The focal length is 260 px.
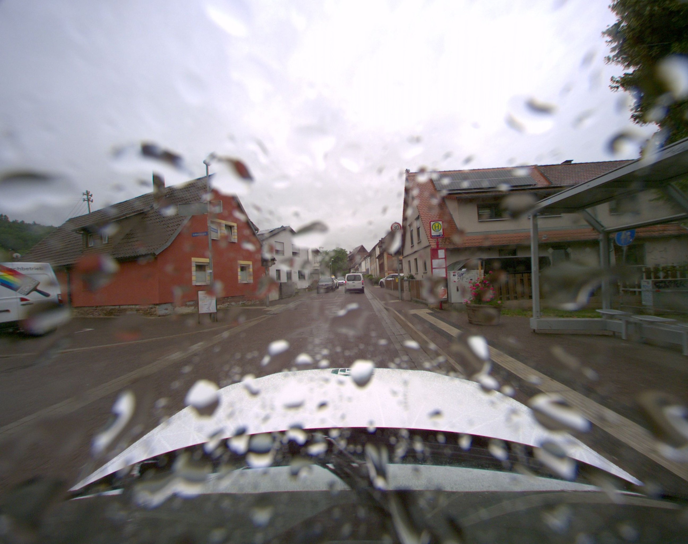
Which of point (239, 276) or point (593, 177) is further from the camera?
point (239, 276)

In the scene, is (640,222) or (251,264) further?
(251,264)

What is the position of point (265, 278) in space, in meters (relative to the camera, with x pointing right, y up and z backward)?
(-5.88, -0.55, -18.11)

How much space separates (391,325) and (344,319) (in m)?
1.94

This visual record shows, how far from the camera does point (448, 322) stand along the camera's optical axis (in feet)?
20.6

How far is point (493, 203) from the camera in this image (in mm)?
13543

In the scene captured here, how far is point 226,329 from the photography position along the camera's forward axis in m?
8.28

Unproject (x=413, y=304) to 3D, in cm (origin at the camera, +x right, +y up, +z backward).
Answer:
(268, -140, -1069)

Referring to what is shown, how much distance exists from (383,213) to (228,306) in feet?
33.8

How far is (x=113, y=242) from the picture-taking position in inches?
547

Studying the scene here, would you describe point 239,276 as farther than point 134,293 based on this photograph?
Yes

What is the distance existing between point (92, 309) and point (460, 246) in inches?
771

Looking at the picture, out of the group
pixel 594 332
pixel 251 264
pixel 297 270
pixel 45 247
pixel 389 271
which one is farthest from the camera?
pixel 389 271

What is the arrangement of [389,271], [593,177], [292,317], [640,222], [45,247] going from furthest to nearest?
[389,271] → [45,247] → [292,317] → [640,222] → [593,177]

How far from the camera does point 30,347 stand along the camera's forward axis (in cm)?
730

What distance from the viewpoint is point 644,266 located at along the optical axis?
880 centimetres

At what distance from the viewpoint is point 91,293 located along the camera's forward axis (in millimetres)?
13681

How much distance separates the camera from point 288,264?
30155mm

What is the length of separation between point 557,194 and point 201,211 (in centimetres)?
1129

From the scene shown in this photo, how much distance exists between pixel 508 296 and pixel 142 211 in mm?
19278

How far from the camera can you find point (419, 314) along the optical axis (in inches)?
311

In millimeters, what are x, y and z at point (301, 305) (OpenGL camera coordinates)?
(-2852, -2064, -15501)

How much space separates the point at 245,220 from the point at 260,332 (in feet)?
36.7
